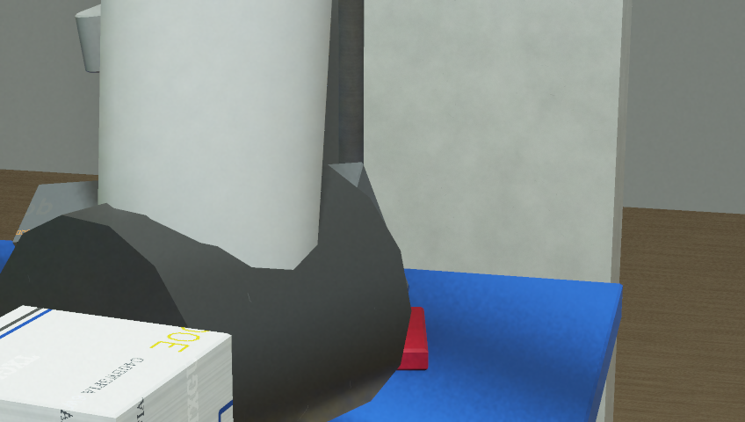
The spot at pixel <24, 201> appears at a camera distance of 507.7 centimetres.
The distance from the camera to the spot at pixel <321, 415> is 60.1 centimetres.
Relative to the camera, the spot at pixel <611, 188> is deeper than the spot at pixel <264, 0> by 146.2 centimetres.
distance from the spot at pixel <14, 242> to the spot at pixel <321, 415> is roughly 26.6 centimetres
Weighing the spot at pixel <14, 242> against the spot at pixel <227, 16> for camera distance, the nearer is the spot at pixel <227, 16>.
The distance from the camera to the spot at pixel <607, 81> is 195.7 centimetres.
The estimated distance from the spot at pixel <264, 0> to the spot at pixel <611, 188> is 149.9 centimetres.
